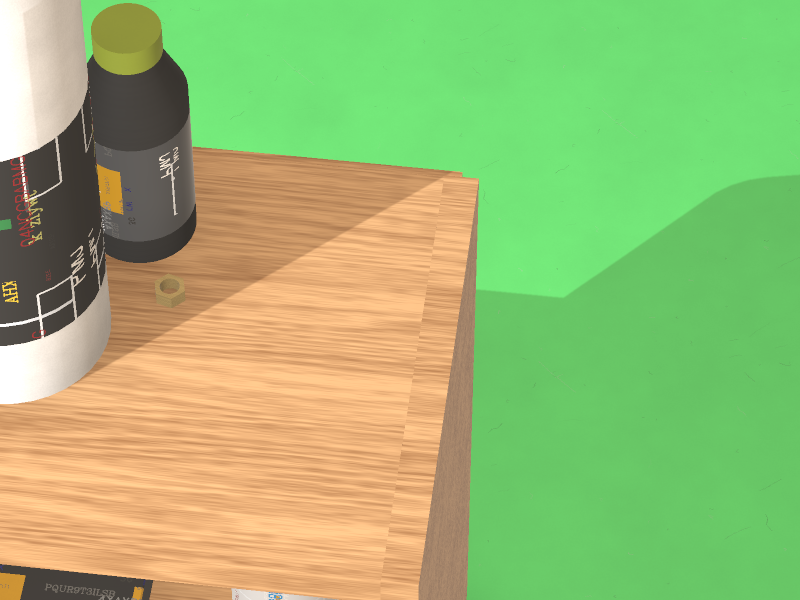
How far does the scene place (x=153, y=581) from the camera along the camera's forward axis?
6.046 feet

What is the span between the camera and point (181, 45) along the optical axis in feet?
6.935

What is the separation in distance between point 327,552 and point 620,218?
0.599m

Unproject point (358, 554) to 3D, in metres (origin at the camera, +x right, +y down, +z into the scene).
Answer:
(-0.017, 0.106, 1.469)

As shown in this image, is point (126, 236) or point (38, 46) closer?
point (38, 46)

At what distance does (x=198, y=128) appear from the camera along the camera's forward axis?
6.793 ft

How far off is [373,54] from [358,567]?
0.695 metres

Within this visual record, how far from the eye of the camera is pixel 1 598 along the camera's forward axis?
180.5cm

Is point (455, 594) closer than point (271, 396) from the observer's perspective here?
No

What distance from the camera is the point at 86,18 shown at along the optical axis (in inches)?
83.79

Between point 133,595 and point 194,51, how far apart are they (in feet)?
1.405

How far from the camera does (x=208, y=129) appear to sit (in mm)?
2070

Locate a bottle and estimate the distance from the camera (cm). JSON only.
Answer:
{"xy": [140, 137], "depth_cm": 150.7}

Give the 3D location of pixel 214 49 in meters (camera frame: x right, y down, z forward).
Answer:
(-0.112, -0.151, 2.112)

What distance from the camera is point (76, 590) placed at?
71.21 inches

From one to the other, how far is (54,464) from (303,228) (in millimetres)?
169

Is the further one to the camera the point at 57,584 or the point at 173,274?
the point at 57,584

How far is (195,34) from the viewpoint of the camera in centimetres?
212.0
